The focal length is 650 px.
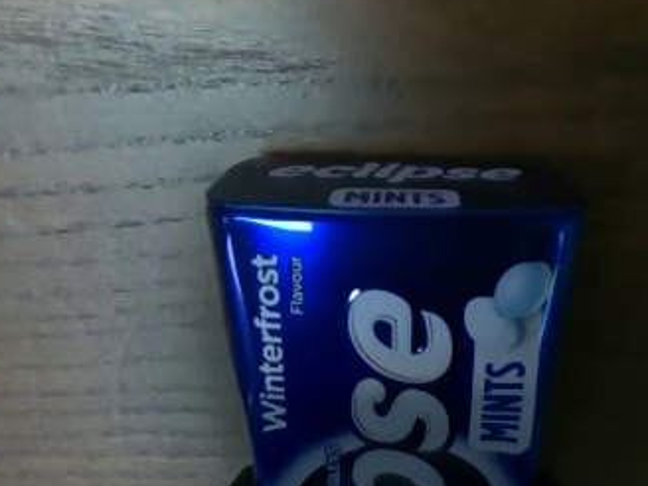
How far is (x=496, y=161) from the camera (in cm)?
8.4

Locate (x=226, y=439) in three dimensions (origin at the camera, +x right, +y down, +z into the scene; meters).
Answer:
(-0.015, 0.031, 0.102)

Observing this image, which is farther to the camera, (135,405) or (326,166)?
(135,405)

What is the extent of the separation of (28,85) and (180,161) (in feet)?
0.067

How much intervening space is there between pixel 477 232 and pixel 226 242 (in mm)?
25

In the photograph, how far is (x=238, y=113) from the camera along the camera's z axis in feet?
0.281

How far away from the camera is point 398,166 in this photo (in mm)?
78

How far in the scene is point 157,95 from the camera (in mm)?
86

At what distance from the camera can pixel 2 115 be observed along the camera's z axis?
89 mm

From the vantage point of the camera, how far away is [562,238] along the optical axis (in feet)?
0.199

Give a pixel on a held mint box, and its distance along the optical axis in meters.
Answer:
(398, 402), 0.067 meters

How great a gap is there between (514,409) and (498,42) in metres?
0.045

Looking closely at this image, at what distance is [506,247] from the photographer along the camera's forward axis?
6.1cm

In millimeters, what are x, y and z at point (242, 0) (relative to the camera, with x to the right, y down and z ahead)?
(-9, -29, 81)

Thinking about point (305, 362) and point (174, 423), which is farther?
point (174, 423)

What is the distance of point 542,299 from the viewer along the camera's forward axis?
2.45 inches

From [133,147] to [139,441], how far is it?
46 millimetres
